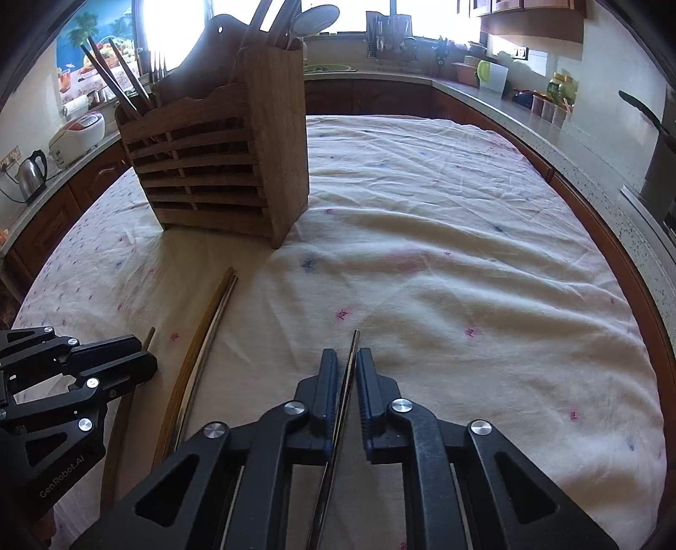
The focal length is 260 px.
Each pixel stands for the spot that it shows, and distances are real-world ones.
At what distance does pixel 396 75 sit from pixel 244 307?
1215 mm

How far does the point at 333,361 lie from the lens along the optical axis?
0.112 metres

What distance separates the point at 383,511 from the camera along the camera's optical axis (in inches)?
3.15

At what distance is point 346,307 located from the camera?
148mm

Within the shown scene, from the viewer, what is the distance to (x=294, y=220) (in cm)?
19.7

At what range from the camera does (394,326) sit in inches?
5.48

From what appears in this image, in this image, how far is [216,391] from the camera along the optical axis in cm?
11.6

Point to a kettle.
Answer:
[29, 174]

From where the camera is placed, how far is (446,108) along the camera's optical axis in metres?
0.722

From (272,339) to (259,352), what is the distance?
0.41 inches

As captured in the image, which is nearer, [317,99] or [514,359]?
[514,359]

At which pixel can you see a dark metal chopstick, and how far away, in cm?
[355, 346], 13.2 cm

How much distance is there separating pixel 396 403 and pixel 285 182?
151 mm

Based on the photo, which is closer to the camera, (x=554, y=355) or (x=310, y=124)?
(x=554, y=355)

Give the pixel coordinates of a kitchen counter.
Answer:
(549, 140)

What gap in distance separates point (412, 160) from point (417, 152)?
3.1 cm

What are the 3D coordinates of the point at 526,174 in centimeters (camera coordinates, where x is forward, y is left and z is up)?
(28.3, -26.6, 16.9)

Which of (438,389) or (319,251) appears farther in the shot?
(319,251)

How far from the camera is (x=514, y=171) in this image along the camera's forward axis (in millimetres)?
284

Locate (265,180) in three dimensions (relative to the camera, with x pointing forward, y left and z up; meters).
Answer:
(0.143, 0.047, 0.067)
